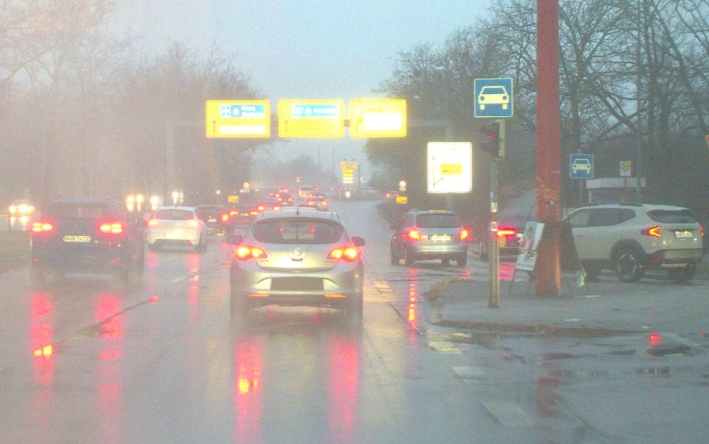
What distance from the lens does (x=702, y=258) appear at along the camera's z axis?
36.4 meters

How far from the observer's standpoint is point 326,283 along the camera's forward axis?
74.9 feet

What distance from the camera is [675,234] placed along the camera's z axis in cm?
3618

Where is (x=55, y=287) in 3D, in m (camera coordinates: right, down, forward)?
(-5.39, 1.17, 32.25)

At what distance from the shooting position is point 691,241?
36192 millimetres

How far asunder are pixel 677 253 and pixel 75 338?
12.4 m

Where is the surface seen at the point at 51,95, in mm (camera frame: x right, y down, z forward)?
(-11835, -4895, 69760)

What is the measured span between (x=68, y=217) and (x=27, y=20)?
1107 inches

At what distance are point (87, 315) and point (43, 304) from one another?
0.84 m

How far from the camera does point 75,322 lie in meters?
32.3

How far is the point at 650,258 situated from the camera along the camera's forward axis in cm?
3649

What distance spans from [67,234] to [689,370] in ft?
49.9

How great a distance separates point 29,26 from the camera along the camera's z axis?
59216 millimetres

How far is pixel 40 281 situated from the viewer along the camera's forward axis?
3180 centimetres

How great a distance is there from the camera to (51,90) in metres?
71.8

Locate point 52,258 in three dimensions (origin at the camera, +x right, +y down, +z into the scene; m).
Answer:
(-5.51, 0.65, 32.53)
